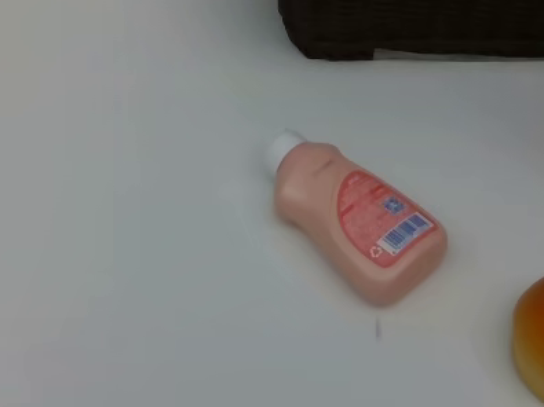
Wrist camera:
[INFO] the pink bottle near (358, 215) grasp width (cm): 4.7
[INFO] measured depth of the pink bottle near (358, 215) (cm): 41.8
